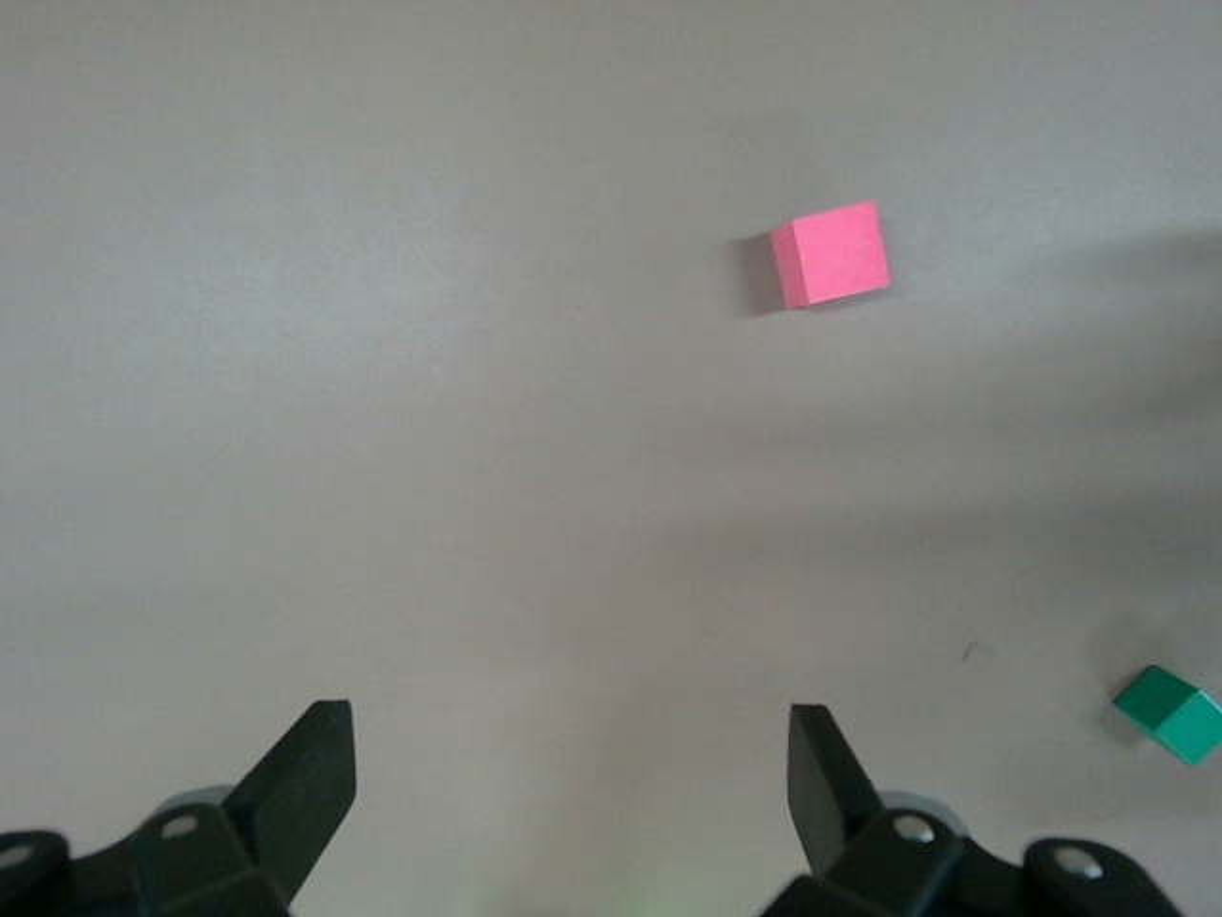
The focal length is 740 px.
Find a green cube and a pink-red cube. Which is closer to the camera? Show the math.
Green cube: at (1173, 711), depth ≈ 59.9 cm
Pink-red cube: at (829, 253), depth ≈ 51.3 cm
Depths: 51.3 < 59.9
Closer to the camera: pink-red cube
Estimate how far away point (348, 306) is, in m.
0.563
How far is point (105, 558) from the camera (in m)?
0.588
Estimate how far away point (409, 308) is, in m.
0.566
